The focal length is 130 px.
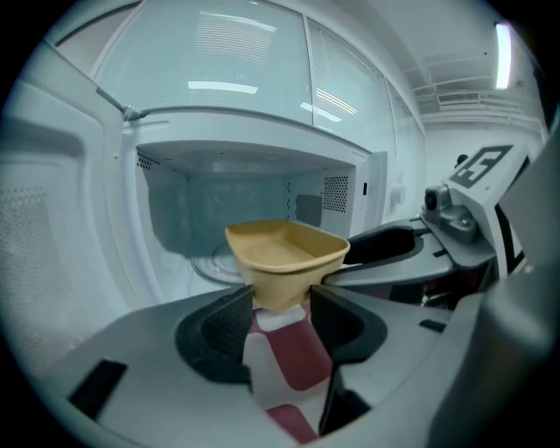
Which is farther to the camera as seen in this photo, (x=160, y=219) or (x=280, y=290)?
(x=160, y=219)

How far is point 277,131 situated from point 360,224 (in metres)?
0.206

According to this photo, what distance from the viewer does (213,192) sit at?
326 mm

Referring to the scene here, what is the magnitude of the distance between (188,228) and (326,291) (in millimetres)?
331

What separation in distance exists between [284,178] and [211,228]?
0.873 feet

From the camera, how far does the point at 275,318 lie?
163 millimetres

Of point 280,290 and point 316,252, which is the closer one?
point 280,290

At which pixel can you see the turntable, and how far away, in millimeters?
(213, 262), 230 millimeters

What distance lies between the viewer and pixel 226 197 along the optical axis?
1.138ft

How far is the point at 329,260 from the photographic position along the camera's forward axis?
0.317 ft

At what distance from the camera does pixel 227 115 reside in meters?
0.094

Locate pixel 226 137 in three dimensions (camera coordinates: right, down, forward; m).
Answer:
(-0.048, -0.076, 0.100)

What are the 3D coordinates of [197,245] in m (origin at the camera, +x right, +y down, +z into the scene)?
(-0.205, 0.054, 0.292)

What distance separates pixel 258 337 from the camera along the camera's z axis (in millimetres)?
134

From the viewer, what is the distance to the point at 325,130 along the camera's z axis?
142 millimetres

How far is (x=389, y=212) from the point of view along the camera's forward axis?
0.691 feet

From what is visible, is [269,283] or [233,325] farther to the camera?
[269,283]

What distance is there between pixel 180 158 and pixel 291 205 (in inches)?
12.02
